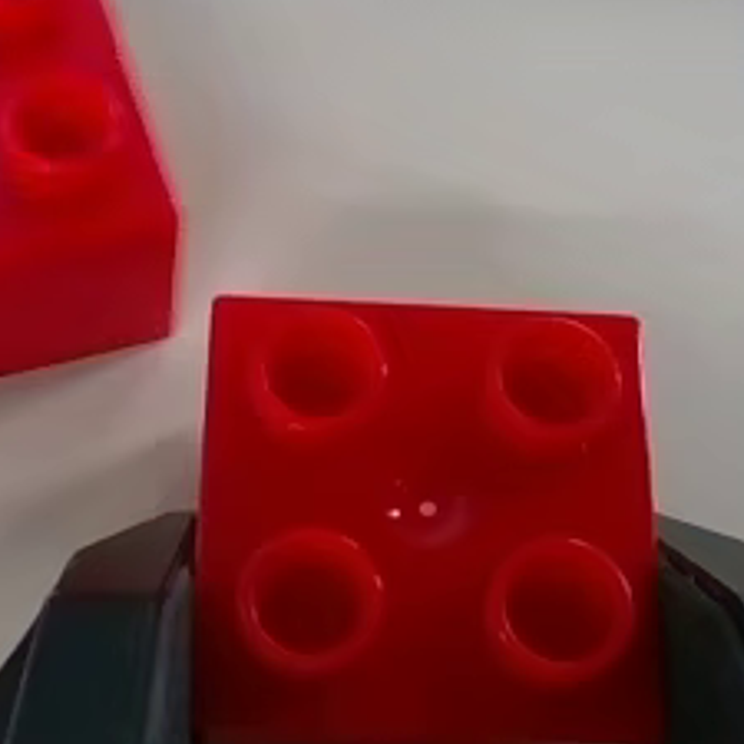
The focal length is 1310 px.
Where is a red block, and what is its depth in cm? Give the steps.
Position in the image: (421, 527)
Opposite edges: (198, 532), (657, 549)
Span in the image = sqrt((657 - 198)^2 + (549 - 532)^2) = 459 px
True span: about 3.3 cm
Distance = focal length * true span / span in the image = 1310 * 3.3 / 459 = 9.4 cm
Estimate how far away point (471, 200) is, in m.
0.13
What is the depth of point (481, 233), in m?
0.12
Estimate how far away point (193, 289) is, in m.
0.12
